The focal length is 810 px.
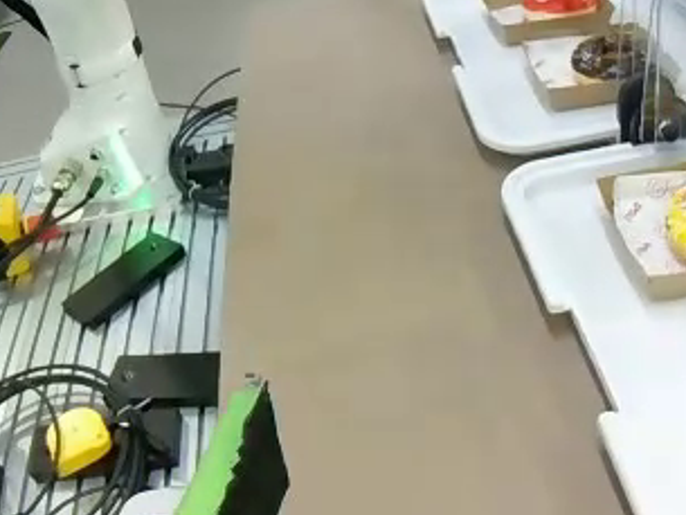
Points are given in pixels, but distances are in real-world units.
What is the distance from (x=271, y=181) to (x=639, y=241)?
0.35m

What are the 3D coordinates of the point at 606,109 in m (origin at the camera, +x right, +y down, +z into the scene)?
(0.257, -0.145, 0.763)

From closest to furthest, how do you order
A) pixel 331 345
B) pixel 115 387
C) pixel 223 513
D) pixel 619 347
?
pixel 223 513
pixel 619 347
pixel 331 345
pixel 115 387

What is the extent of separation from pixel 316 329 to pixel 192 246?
1.320ft

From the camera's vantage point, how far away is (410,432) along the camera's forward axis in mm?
520

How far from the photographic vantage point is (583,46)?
826mm

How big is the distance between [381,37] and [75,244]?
0.47 meters

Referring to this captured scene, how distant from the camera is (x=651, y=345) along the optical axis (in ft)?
1.73

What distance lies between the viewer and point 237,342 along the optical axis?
619 mm

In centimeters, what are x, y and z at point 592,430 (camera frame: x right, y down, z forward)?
(15.5, 11.2, 49.2)

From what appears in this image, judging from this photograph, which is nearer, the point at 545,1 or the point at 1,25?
the point at 545,1

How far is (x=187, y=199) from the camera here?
1.05 meters

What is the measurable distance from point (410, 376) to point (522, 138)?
30.0cm

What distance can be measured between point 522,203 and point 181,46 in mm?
2808

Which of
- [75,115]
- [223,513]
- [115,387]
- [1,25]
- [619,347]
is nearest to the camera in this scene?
[223,513]

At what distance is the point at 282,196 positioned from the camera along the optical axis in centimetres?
76.2

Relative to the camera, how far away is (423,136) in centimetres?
79.7

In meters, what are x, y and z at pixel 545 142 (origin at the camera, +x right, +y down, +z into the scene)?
(0.180, -0.102, 0.707)

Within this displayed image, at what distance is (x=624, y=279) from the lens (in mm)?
580

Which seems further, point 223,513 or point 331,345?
point 331,345

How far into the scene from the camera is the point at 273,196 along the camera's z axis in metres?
0.77

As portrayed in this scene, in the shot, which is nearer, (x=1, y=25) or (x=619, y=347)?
(x=619, y=347)

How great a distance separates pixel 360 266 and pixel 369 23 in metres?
0.49
